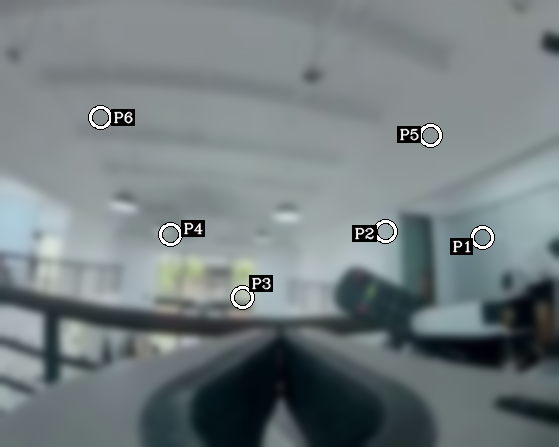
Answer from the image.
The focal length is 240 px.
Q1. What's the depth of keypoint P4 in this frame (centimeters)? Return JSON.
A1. {"value_cm": 756}

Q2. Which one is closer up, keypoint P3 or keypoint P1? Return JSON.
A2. {"value": "keypoint P1"}

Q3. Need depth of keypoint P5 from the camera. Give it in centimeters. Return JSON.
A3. {"value_cm": 300}

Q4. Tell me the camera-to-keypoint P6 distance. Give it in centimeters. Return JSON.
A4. {"value_cm": 385}

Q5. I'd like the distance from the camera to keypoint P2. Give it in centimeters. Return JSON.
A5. {"value_cm": 433}

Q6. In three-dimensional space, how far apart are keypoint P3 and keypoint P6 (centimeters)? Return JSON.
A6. {"value_cm": 651}

